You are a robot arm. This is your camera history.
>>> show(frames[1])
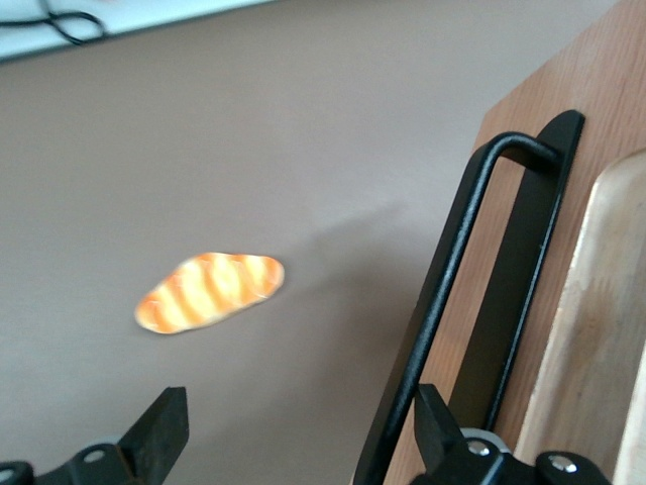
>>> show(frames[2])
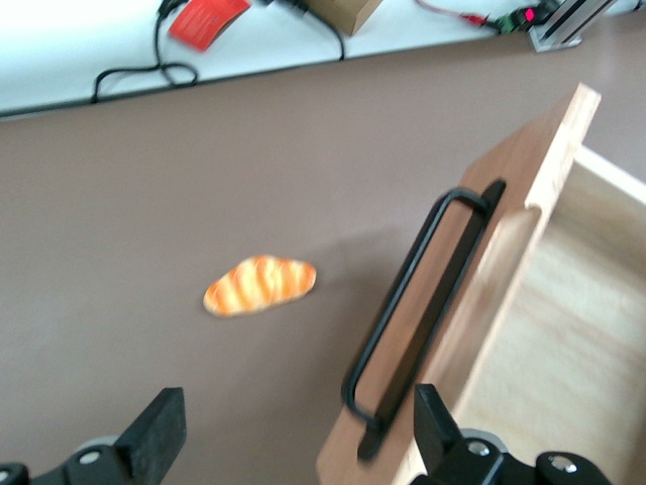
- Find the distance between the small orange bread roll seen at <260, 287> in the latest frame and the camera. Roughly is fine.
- 48 cm from the camera.
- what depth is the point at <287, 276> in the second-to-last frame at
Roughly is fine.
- Its depth is about 40 cm.
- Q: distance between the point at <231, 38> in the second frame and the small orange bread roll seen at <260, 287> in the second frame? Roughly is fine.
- About 35 cm apart.
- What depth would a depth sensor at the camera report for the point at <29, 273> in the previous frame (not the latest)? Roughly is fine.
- Around 37 cm.
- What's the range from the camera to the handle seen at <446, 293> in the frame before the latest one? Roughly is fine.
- Close to 15 cm.
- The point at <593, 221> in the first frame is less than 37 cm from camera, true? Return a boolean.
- true
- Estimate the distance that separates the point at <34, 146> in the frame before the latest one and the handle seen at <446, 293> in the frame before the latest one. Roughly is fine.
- Around 43 cm.
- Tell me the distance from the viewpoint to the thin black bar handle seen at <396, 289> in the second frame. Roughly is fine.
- It's 25 cm away.
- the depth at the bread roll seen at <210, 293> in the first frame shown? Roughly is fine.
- 37 cm, roughly.
